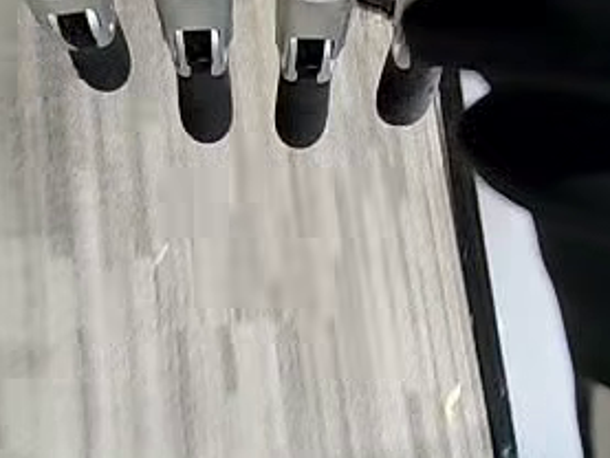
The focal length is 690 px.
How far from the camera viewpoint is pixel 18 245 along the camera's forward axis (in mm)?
683

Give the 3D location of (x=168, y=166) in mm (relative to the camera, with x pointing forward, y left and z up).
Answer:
(837, 168, 77)

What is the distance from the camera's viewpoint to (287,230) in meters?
0.95

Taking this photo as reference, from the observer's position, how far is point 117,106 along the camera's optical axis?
2.649 ft

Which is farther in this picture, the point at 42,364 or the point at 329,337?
the point at 329,337

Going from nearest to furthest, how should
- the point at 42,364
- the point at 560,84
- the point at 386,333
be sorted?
the point at 560,84 < the point at 42,364 < the point at 386,333

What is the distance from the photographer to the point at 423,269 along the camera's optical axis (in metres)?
1.15

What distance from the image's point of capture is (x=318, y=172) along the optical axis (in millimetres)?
1026

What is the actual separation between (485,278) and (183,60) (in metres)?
1.10

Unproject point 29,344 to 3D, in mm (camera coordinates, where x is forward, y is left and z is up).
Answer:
(667, 272, -114)

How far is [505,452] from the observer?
1143mm

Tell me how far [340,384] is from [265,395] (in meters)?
0.14

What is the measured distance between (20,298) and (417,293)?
64.9cm

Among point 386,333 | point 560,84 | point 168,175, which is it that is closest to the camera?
point 560,84

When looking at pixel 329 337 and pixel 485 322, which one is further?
pixel 485 322

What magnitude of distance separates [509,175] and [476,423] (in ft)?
3.84

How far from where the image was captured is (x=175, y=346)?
785 mm

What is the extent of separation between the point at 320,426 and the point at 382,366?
157 mm

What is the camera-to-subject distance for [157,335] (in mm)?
771

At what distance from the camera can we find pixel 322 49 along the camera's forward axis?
0.15 metres

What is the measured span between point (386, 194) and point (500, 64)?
1.08 metres

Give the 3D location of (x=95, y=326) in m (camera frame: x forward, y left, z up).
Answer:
(0.720, 0.223, -0.104)

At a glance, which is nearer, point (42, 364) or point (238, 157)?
point (42, 364)
